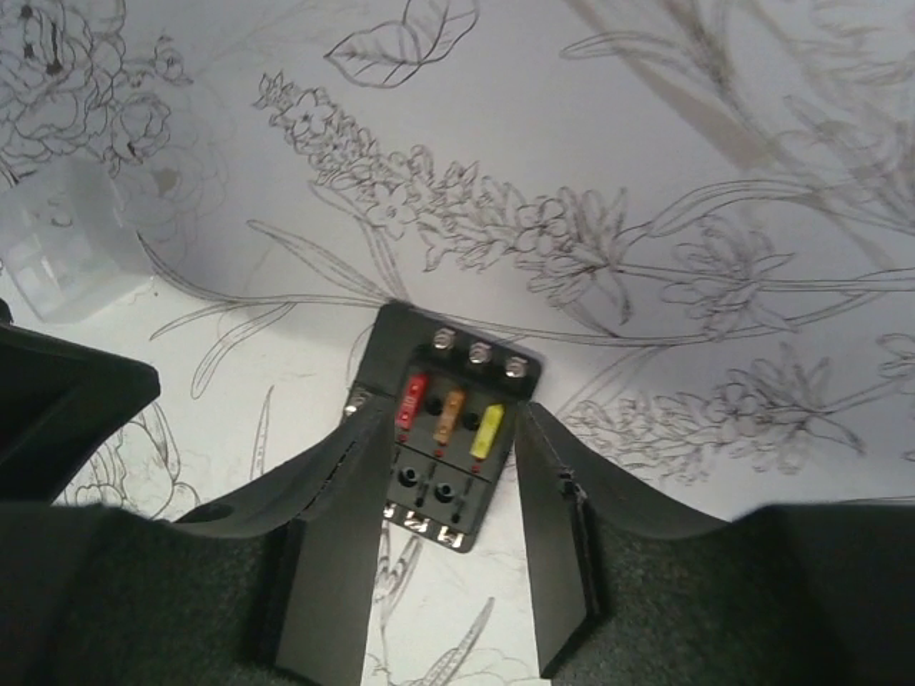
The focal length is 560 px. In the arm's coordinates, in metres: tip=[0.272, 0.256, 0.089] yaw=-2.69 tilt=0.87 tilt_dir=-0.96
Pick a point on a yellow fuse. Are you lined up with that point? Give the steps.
Yellow fuse: at (493, 413)
Going straight down, the gripper lands at: (478, 391)
Offset right in the image ≈ 0.006 m
Offset up in the image ≈ -0.008 m
Image right, in the arm's axes = (cos(yaw), sin(yaw)) = (cos(-2.69), sin(-2.69)) = (-0.900, -0.436)
Image up, in the arm's axes = (-sin(yaw), cos(yaw)) = (0.436, -0.900)
Move = offset right * image right + offset up * image up = 0.006 * (-0.900, -0.436) + (-0.008) * (0.436, -0.900) = (-0.009, 0.005) m
Target = tip + move = (0.272, 0.256) + (-0.009, 0.005) = (0.263, 0.261) m
Length of the move = sqrt((-0.009)^2 + 0.005^2) = 0.010 m
Lined up (within 0.02 m)? 0.010 < 0.02, so yes
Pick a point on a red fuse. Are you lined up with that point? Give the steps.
Red fuse: at (411, 400)
Going straight down, the gripper lands at: (478, 391)
Offset right in the image ≈ -0.024 m
Offset up in the image ≈ -0.003 m
Image right, in the arm's axes = (cos(yaw), sin(yaw)) = (cos(-2.69), sin(-2.69)) = (-0.900, -0.436)
Image up, in the arm's axes = (-sin(yaw), cos(yaw)) = (0.436, -0.900)
Move = offset right * image right + offset up * image up = -0.024 * (-0.900, -0.436) + (-0.003) * (0.436, -0.900) = (0.020, 0.013) m
Target = tip + move = (0.272, 0.256) + (0.020, 0.013) = (0.292, 0.269) m
Length of the move = sqrt(0.020^2 + 0.013^2) = 0.024 m
Lined up (within 0.02 m)? 0.024 >= 0.02, so no
